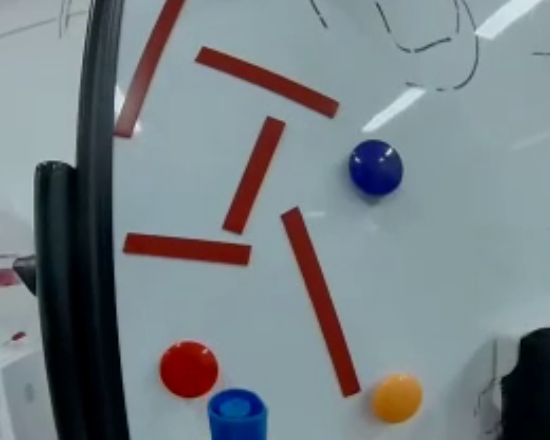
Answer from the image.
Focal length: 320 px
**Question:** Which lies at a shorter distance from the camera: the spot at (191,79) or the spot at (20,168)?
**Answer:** the spot at (191,79)

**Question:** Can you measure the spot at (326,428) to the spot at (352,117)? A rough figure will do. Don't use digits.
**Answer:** seventeen centimetres

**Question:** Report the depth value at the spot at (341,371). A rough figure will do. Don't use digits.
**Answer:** sixteen centimetres

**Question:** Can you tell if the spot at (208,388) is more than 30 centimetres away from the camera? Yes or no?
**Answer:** no

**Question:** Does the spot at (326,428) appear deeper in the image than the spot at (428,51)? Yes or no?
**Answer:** no

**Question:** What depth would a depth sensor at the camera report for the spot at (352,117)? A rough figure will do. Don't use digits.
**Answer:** eighteen centimetres

